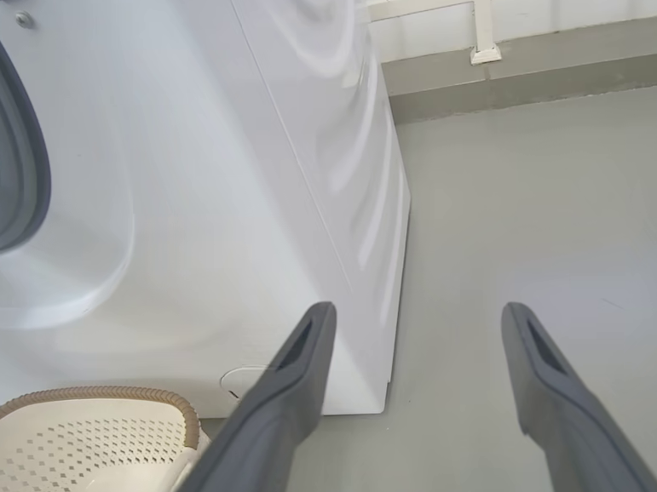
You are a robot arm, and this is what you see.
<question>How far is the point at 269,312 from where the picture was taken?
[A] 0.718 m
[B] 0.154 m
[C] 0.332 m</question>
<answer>C</answer>
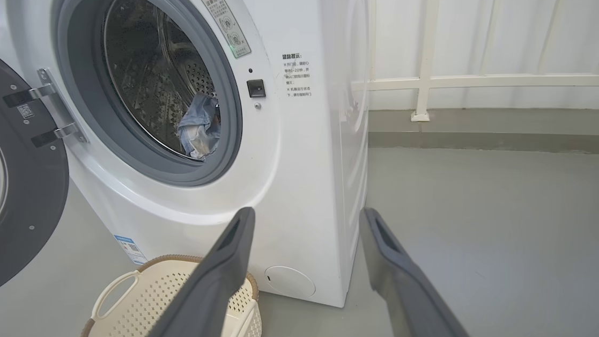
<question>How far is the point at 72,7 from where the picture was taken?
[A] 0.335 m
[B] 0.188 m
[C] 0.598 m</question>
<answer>A</answer>
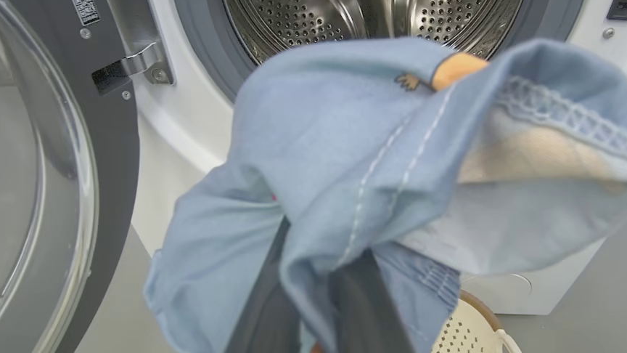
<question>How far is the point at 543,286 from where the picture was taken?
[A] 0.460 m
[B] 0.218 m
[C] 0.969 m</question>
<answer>A</answer>
